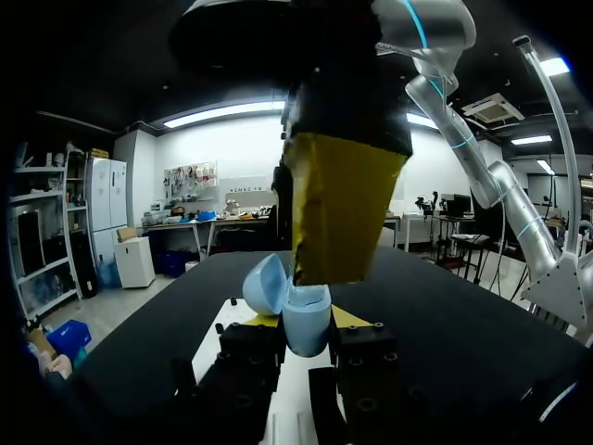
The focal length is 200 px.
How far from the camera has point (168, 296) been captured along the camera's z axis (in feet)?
1.036

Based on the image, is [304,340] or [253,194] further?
[253,194]

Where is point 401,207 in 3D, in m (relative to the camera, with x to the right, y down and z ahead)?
(1.350, -0.388, 2.650)

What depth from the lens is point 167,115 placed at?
2.295m

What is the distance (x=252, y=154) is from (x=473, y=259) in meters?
4.248

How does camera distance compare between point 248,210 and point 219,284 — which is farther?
point 248,210

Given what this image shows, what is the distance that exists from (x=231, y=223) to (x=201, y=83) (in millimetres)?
2233

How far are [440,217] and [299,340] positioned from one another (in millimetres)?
2935

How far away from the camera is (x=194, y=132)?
2.747m

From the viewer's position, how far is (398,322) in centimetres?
24.8

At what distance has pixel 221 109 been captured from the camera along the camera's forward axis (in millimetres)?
2294

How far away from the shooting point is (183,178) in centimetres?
281.2

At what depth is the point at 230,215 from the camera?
2.791 meters

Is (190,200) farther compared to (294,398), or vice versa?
(190,200)

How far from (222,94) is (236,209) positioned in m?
1.914

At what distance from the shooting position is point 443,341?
182 mm

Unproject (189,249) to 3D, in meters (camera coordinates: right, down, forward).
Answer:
(-1.997, 0.271, 2.796)

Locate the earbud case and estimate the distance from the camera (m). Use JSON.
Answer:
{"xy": [304, 321], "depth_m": 0.079}
